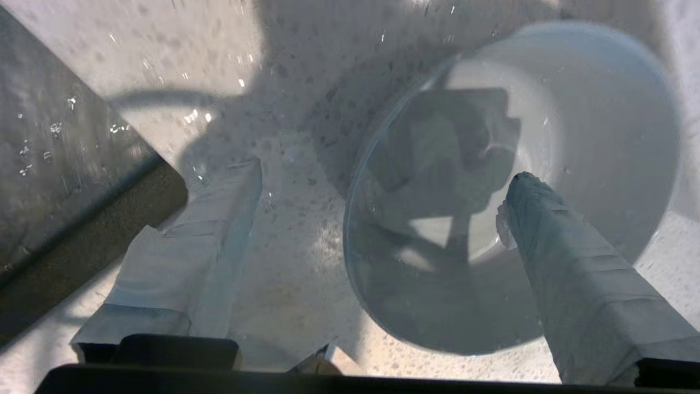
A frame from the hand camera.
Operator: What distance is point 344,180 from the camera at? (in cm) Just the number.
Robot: 15.9
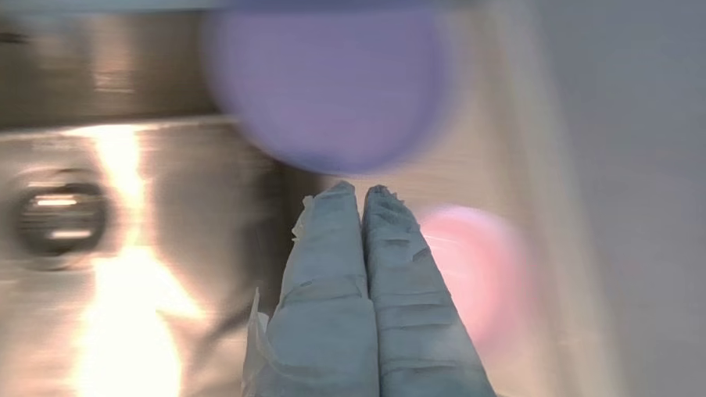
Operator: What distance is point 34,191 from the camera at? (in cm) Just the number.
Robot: 58.2
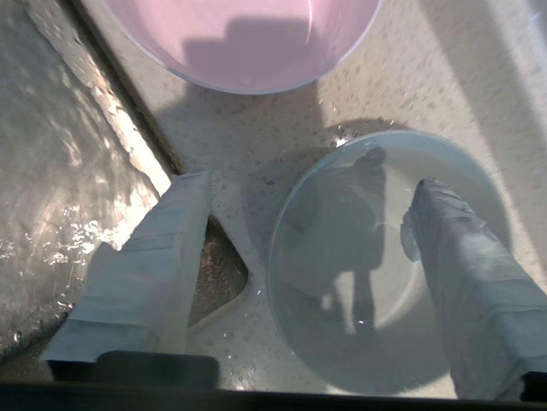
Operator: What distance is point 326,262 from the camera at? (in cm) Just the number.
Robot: 21.1
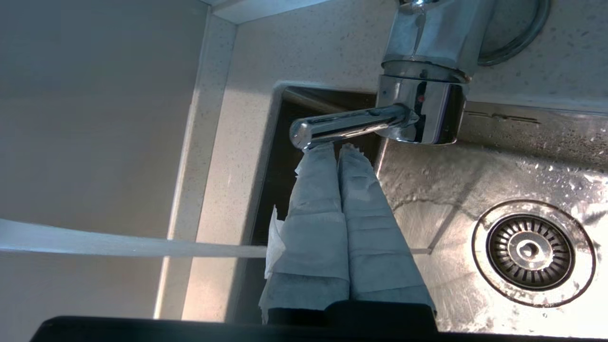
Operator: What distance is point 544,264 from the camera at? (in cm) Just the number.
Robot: 35.4
